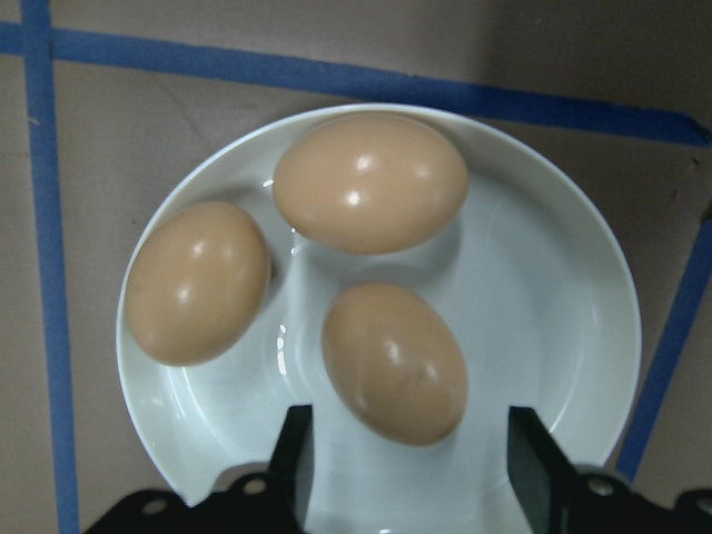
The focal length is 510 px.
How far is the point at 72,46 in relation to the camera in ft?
0.553

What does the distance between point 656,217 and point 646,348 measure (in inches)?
2.02

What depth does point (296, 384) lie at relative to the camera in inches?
7.85

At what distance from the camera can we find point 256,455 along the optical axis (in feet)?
0.688

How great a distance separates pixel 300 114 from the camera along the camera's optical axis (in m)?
0.156

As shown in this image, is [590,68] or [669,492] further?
[669,492]

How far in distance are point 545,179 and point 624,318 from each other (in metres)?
0.056

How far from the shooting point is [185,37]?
0.546 feet

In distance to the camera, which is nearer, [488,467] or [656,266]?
[656,266]

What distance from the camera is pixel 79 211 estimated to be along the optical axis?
0.613ft

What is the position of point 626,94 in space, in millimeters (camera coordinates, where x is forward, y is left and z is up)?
(167, -86, 56)

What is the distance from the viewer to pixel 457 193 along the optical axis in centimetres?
15.1

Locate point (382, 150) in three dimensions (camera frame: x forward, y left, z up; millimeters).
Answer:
(142, -6, 32)

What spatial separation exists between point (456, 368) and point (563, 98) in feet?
0.313

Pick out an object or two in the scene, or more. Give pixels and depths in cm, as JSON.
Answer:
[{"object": "round white plate", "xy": [577, 278], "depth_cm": 17.6}]

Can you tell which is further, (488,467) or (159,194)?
(488,467)

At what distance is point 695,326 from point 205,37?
0.662ft

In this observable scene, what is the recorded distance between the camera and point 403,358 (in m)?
0.163
